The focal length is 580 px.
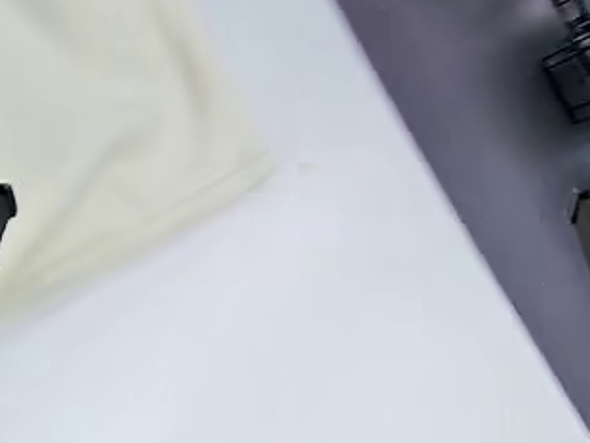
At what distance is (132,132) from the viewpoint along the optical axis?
0.683 feet

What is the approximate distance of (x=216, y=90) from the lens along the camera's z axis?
0.841 ft

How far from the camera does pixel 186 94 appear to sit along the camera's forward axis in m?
0.24

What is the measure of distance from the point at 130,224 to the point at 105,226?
0.034 ft

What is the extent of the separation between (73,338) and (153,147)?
0.256 feet

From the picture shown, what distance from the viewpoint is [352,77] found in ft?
1.23

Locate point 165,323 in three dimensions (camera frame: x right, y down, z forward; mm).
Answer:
(-42, 32, 191)

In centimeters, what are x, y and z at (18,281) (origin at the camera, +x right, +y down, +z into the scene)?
(-7.4, 1.6, 15.7)

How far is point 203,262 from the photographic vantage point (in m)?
0.21

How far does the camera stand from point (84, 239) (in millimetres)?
178

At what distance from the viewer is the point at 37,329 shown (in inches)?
6.19

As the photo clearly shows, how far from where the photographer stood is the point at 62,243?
0.17 m

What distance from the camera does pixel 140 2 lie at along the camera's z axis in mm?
236

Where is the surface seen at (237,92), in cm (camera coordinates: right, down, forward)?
(-2.7, -6.1, 27.0)
